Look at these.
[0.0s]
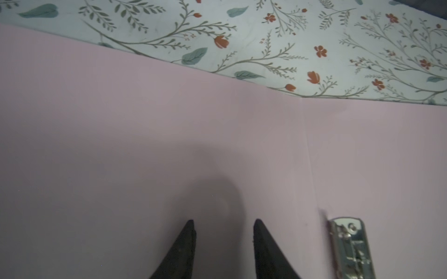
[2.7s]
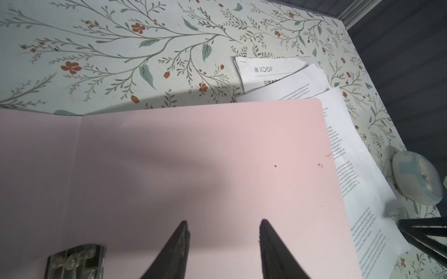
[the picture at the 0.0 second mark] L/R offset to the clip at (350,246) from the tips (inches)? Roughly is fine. 4in right
